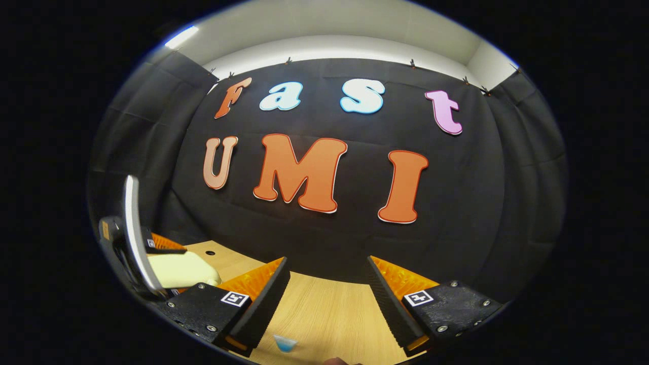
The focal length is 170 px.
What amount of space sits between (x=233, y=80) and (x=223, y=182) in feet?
2.727

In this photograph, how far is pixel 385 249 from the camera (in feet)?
1.774

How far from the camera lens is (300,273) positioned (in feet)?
2.057

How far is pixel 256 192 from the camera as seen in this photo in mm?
624

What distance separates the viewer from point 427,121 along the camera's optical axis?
1.604ft

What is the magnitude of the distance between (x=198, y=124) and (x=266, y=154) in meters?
0.719

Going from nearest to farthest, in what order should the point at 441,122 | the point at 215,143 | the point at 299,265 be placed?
the point at 441,122
the point at 299,265
the point at 215,143

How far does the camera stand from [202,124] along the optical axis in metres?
0.739

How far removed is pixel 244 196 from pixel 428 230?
2.497ft

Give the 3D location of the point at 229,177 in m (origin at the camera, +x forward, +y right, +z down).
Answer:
(0.653, -0.448, -0.050)

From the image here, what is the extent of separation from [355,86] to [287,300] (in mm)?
975

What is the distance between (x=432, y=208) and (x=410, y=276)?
1.685 feet

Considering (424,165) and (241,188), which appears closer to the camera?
(424,165)

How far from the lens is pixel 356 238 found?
558mm

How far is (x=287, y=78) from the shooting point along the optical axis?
63.7cm

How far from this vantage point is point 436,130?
1.581 feet

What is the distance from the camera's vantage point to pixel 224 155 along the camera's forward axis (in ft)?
2.165

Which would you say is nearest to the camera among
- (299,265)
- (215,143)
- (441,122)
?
(441,122)

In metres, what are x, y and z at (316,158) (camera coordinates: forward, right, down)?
(0.570, -0.037, -0.114)

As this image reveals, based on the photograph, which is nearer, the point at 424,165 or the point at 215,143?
the point at 424,165

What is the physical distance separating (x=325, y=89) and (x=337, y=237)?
690mm

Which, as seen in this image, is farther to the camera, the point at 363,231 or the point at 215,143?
the point at 215,143

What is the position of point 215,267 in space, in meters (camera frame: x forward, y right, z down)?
(0.495, -0.486, 0.399)
